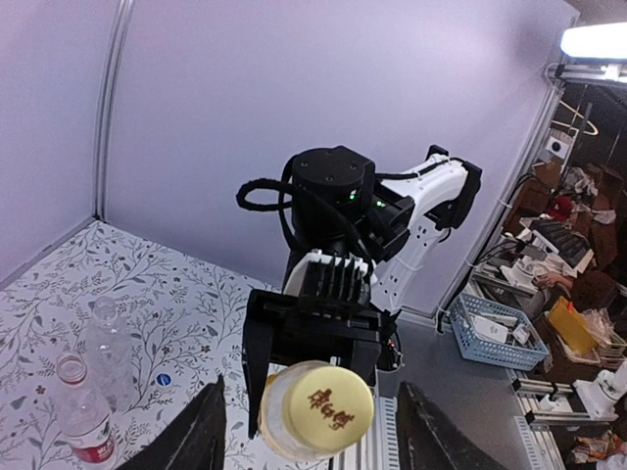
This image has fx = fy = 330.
Q: If the photo were a map with north at the top, would the red-label bottle at (83,421) be south of the plain bottle at (107,343)?
A: yes
Q: Treated as a south-up map, would the red-label bottle at (83,421) lie to the south of the plain bottle at (107,343)?
A: no
Q: If I poke the plain bottle at (107,343) on its left side, will it slide toward the centre of the photo?
A: yes
